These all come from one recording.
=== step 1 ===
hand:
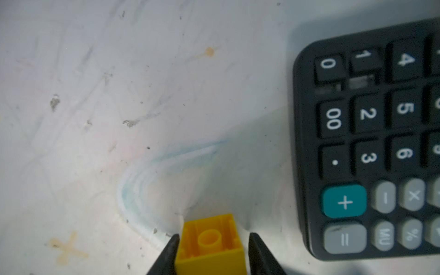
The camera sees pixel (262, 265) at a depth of 2.6 inches.
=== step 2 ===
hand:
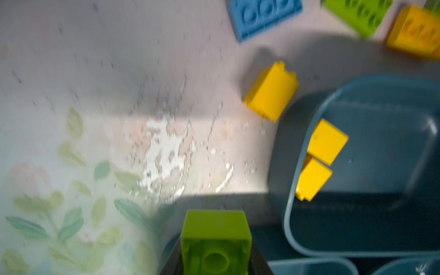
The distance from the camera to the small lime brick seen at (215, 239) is 2.6 inches.
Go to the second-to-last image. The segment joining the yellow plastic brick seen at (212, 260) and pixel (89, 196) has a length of 3.2 inches.
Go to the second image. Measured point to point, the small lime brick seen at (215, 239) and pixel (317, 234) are 7.2 inches apart.
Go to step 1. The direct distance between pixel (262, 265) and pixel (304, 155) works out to 2.1 inches.
